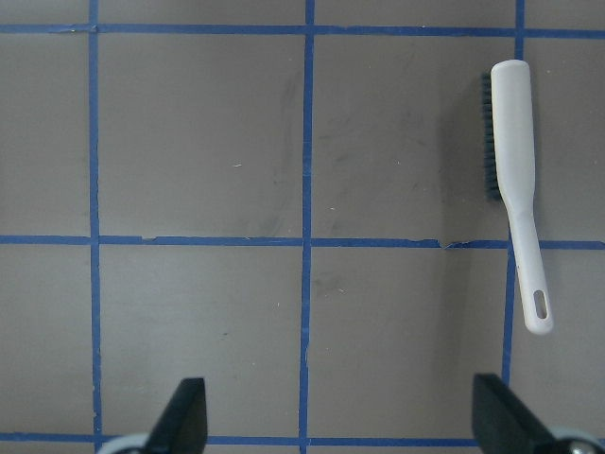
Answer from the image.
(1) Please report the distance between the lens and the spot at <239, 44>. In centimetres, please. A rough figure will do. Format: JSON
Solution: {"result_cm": 49}
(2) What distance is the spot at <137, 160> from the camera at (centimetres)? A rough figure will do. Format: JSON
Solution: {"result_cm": 50}
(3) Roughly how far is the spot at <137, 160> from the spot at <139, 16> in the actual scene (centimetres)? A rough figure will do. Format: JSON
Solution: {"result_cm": 16}
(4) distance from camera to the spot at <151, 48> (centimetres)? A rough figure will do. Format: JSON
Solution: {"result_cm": 49}
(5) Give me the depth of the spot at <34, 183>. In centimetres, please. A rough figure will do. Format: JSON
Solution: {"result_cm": 50}
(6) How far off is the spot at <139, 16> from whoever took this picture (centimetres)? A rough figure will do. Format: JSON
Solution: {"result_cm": 49}
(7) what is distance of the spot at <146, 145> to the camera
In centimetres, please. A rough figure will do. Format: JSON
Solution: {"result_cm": 50}
